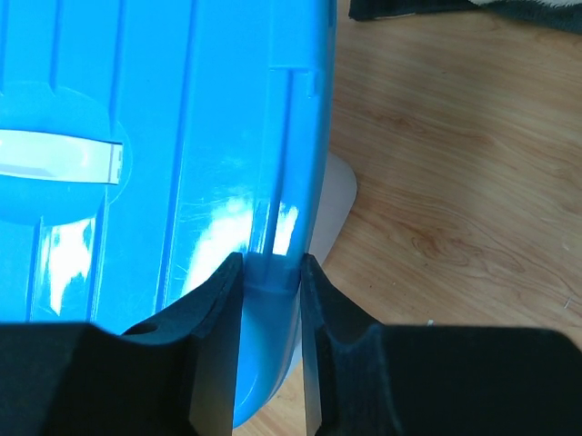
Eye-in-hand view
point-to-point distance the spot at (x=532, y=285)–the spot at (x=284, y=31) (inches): 9.9
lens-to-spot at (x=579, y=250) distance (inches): 9.8
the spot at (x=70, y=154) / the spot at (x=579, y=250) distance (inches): 13.0
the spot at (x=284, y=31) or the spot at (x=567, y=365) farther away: spot at (x=284, y=31)
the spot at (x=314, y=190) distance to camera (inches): 5.6
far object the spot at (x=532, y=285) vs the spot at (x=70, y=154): spot at (x=532, y=285)
